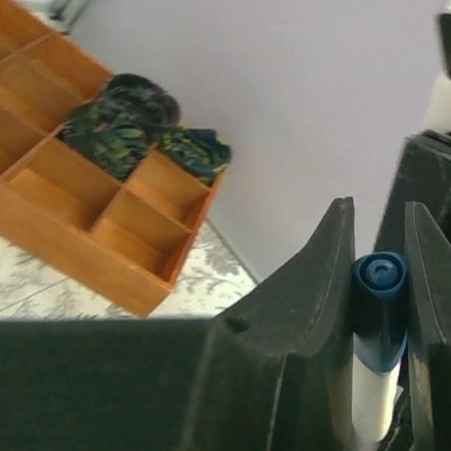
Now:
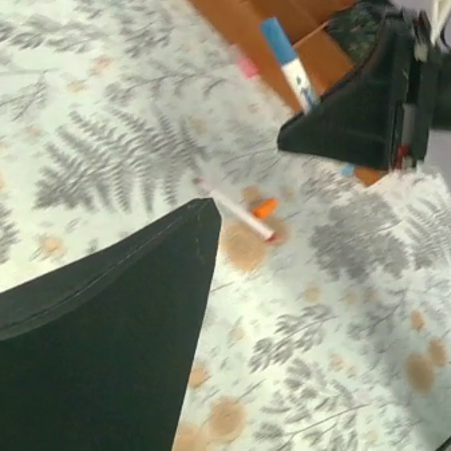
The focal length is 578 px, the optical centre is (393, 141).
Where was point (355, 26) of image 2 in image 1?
[99, 123]
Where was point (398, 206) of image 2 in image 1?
hidden
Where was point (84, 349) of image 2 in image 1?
on the gripper
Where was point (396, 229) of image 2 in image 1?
hidden
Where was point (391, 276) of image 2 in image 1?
hidden
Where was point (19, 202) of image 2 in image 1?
out of view
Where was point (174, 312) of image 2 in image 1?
on the gripper
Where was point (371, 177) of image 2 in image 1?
[145, 307]
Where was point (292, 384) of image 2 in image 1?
out of view
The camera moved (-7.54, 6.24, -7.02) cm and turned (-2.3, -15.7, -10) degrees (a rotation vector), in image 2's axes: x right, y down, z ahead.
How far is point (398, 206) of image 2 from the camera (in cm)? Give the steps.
In image 1: hidden, so can't triangulate
Depth by eye ≈ 69.6 cm
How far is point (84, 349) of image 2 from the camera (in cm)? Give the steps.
In image 1: it moves with the camera, so can't triangulate
Depth by eye ≈ 8.4 cm
